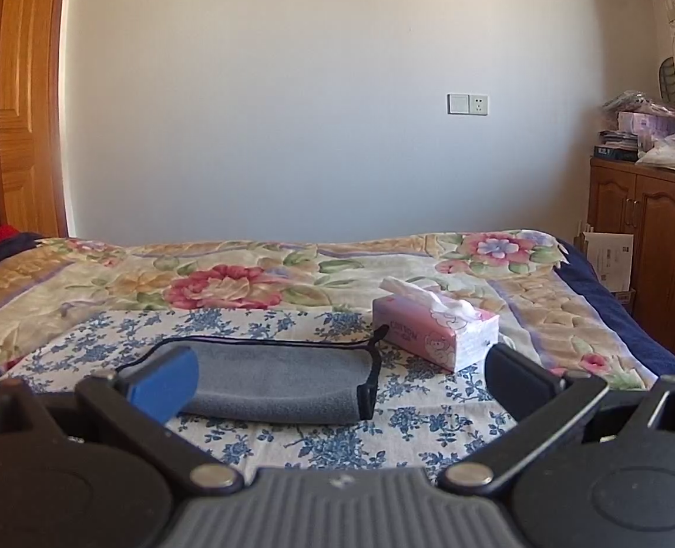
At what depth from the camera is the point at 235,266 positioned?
3.307 ft

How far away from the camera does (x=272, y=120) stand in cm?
175.1

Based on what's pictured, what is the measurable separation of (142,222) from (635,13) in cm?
260.6

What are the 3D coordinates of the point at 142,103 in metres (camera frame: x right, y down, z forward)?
(-0.909, -0.778, 1.758)

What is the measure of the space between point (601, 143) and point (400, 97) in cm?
92.1

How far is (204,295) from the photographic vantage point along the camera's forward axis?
85.4 centimetres

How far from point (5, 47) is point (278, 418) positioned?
1.998 m

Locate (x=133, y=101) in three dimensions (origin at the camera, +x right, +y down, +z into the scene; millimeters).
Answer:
(-962, -790, 1759)

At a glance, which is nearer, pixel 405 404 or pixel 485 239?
pixel 405 404

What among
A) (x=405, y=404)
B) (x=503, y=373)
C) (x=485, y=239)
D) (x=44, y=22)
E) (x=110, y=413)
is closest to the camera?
(x=110, y=413)

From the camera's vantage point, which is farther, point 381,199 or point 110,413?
point 381,199

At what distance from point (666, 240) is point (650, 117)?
546mm

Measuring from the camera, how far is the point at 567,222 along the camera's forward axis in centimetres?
177.3

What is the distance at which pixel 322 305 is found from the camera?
81.4cm

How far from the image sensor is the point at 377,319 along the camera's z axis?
23.93 inches

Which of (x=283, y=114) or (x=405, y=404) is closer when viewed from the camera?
(x=405, y=404)

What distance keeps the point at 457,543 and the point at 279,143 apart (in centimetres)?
184.9

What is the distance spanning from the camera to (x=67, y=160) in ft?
6.133

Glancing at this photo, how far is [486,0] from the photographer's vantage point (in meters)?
1.511

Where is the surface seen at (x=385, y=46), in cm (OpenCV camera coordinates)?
(19.6, -93.8, 161.9)

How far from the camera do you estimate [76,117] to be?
1.795 metres

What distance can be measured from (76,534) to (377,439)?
384 millimetres

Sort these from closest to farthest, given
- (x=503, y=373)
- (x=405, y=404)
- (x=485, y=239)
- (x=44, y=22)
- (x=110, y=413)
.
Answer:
(x=110, y=413), (x=503, y=373), (x=405, y=404), (x=485, y=239), (x=44, y=22)
